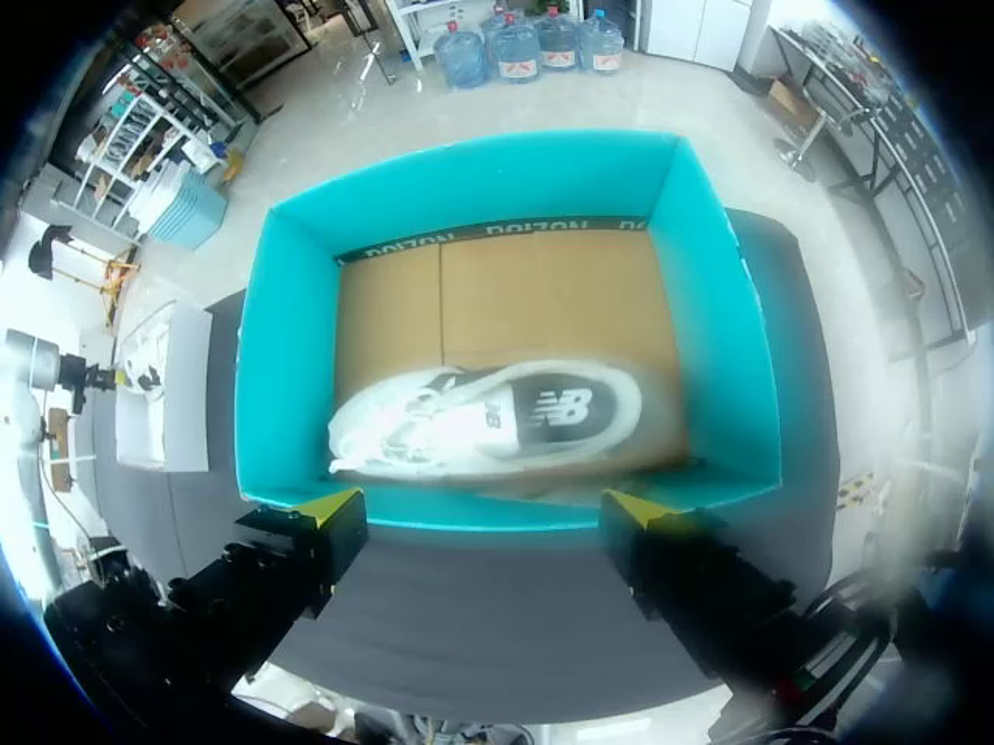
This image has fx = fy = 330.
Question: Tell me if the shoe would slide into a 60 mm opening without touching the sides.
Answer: Nope.

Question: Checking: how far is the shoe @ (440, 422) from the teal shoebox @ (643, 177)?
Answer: They're about 292 mm apart.

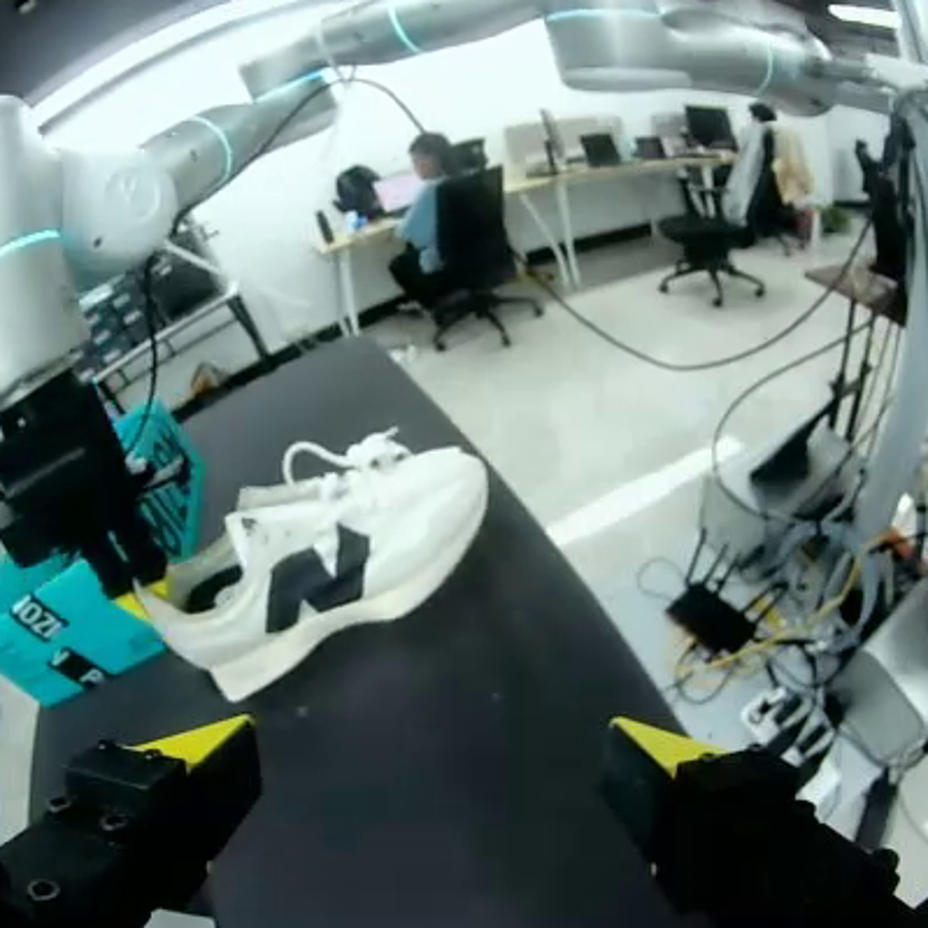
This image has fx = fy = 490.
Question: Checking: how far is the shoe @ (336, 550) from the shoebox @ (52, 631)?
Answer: They're about 386 mm apart.

